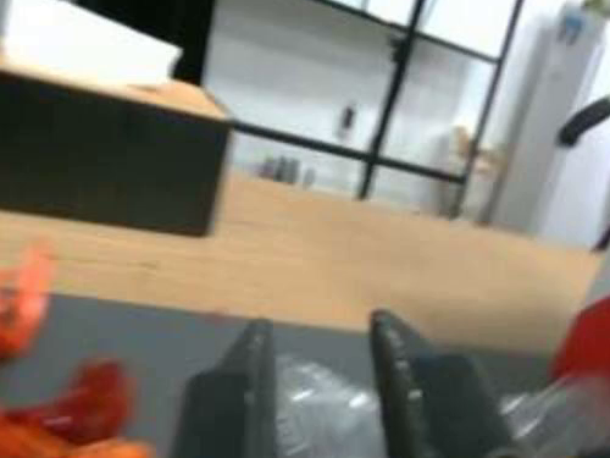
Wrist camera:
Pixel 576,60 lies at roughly 280 centimetres from the camera.
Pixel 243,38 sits 262 centimetres from the camera.
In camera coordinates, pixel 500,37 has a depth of 276 centimetres.
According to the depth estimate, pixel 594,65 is 274 centimetres from the camera.
